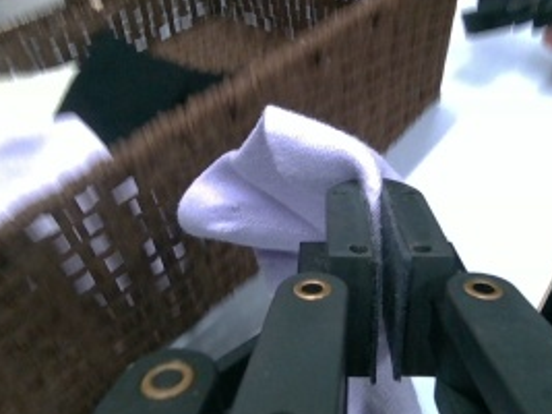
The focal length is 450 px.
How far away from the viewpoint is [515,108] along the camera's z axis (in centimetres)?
34.9

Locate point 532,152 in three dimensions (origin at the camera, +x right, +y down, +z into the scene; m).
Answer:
(0.191, -0.041, 0.315)

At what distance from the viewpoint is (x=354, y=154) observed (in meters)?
0.113

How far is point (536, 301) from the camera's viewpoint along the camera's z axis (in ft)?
0.779

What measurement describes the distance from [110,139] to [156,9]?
16.6cm

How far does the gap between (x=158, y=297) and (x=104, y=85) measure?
191 millimetres

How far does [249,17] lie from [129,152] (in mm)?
335

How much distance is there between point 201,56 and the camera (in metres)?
0.412

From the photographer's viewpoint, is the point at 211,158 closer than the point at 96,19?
Yes

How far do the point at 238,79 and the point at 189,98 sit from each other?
0.544ft

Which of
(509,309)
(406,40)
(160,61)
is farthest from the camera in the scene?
(160,61)

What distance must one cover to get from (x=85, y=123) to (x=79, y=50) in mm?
94

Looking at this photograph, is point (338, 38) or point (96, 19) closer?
point (338, 38)

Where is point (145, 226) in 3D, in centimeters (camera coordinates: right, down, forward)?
(-4.9, 0.7, 17.6)

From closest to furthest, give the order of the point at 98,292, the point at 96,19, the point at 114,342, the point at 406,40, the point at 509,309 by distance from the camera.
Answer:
the point at 509,309 < the point at 98,292 < the point at 114,342 < the point at 406,40 < the point at 96,19

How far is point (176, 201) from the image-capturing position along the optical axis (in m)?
0.180

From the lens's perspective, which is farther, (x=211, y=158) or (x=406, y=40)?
(x=406, y=40)

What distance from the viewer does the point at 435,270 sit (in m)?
0.076

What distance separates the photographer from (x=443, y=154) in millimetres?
320

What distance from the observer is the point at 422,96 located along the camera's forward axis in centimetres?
32.7

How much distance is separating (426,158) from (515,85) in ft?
0.439

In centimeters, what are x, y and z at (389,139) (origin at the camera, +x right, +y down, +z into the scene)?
(8.2, -4.9, 31.6)

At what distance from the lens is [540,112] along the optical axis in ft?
1.131
